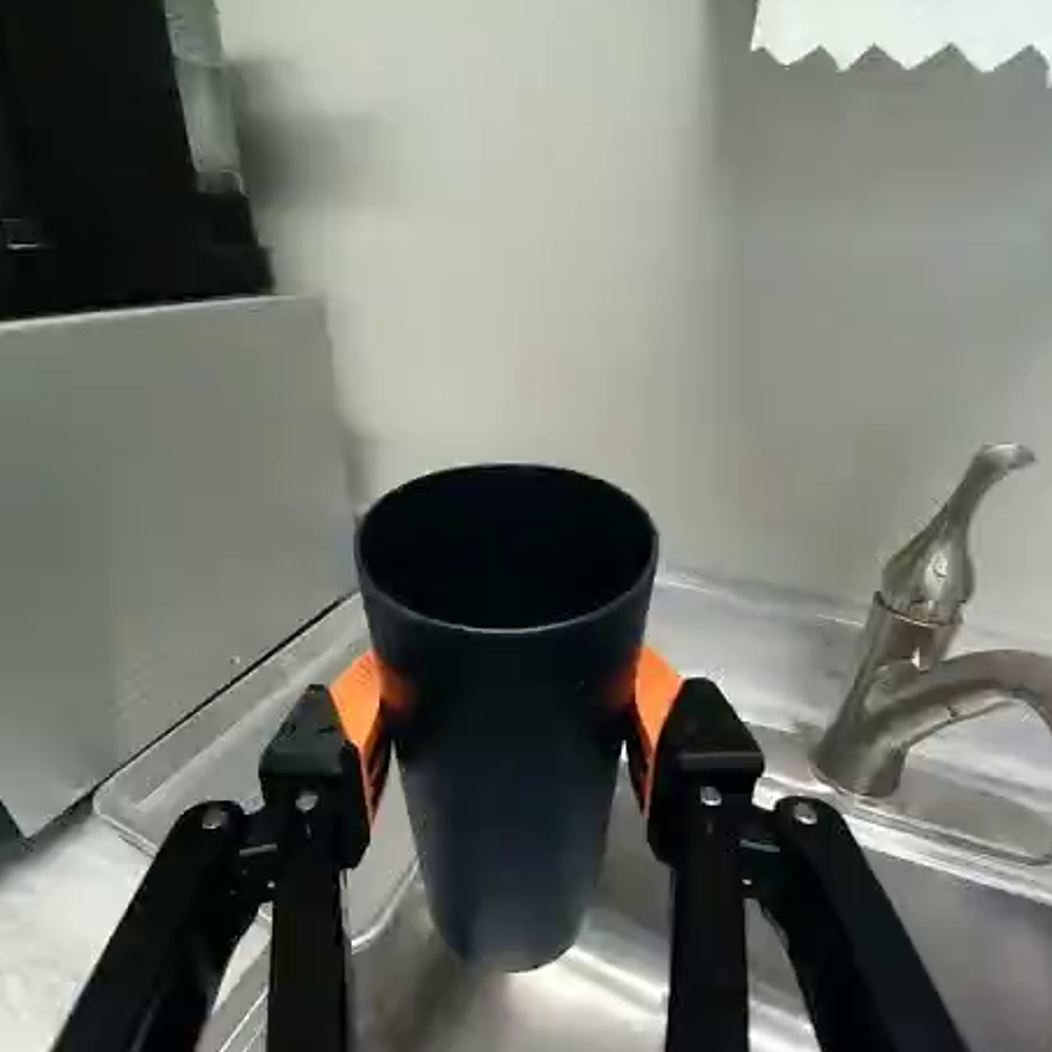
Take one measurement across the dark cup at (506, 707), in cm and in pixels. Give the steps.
Actual size: about 16.9 cm
Edge pixels: (506, 466), (506, 969)
Apparent size = 969 - 466 = 503 px
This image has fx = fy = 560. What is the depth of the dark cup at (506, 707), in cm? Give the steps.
Depth = focal length * actual size / apparent size = 560 * 16.9 / 503 = 18.8 cm
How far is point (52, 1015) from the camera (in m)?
0.28
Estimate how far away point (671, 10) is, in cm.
35.6
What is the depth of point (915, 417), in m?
0.40
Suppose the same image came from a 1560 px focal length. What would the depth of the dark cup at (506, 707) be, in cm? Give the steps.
Depth = focal length * actual size / apparent size = 1560 * 16.9 / 503 = 52.4 cm
